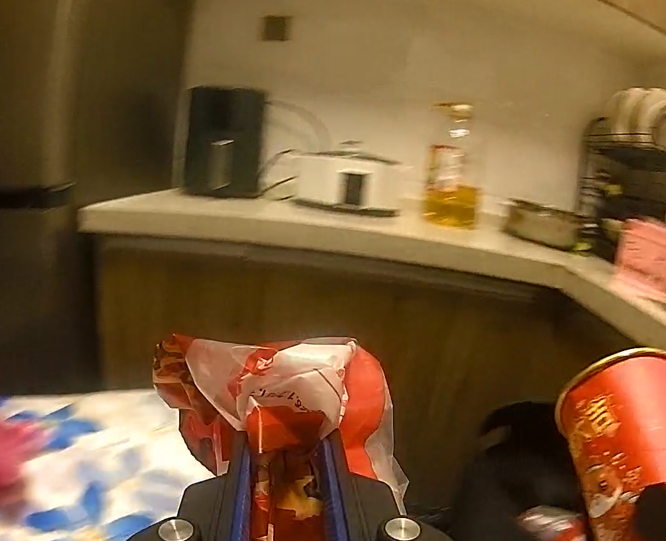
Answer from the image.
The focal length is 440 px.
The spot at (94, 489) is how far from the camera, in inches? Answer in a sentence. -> The z-distance from the camera to the spot at (94, 489) is 11.0 inches.
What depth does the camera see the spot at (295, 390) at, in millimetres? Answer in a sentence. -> The z-distance from the camera to the spot at (295, 390) is 109 millimetres.
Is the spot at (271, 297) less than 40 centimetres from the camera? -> no
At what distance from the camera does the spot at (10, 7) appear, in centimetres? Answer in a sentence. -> Along the camera's viewing axis, the spot at (10, 7) is 56.6 centimetres out.
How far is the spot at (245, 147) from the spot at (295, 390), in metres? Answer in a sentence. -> As the crow flies, the spot at (245, 147) to the spot at (295, 390) is 1.068 metres.
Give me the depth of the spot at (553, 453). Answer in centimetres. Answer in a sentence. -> Along the camera's viewing axis, the spot at (553, 453) is 39.7 centimetres out.
